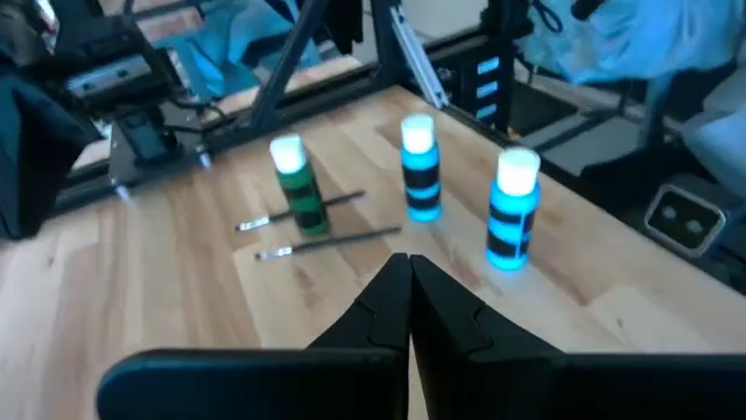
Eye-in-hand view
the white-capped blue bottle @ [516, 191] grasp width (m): 0.032
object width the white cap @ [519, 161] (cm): 2.6
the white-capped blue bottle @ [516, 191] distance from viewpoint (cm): 25.9
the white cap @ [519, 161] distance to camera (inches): 9.9
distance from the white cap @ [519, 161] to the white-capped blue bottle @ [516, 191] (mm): 21
